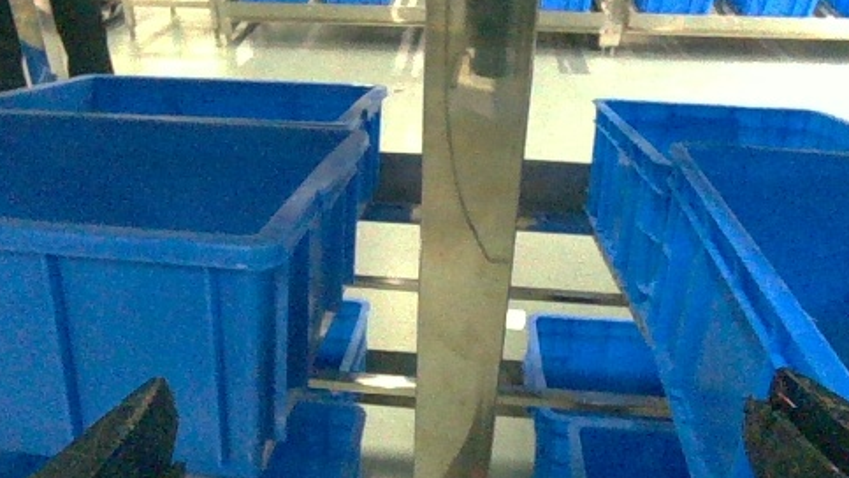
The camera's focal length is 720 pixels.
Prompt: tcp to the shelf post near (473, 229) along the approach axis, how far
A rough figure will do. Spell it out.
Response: Seventeen centimetres

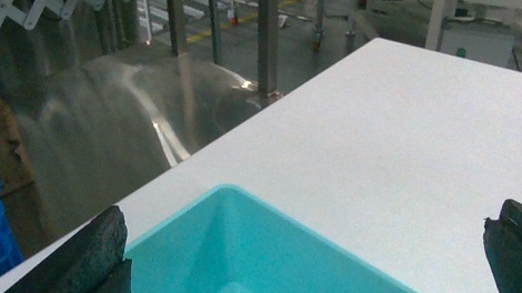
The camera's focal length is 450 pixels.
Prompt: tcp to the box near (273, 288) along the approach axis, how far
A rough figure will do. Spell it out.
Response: Fifteen centimetres

